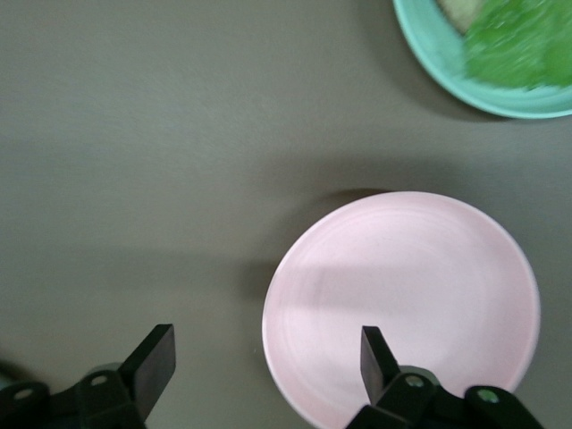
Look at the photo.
**How far from the camera would you say the surface at (x=374, y=21) is?**
approx. 9.4 inches

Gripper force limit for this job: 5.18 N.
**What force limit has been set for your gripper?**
The gripper force limit is 5.18 N.

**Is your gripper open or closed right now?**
It is open.

**Find the depth of the pink plate @ (x=402, y=295).**
approx. 10.8 inches

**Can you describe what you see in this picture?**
An empty pale pink plate sits on a grey surface near two black gripper fingers, with part of a turquoise plate holding something bright green and leafy-looking in the top right corner.

**Not the pixel distance, the real one: how far is the pink plate @ (x=402, y=295) from the surface at (x=398, y=161)?**
approx. 4.1 inches

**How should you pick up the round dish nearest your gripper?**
Grip it gently by the rim and keep it level as you lift.

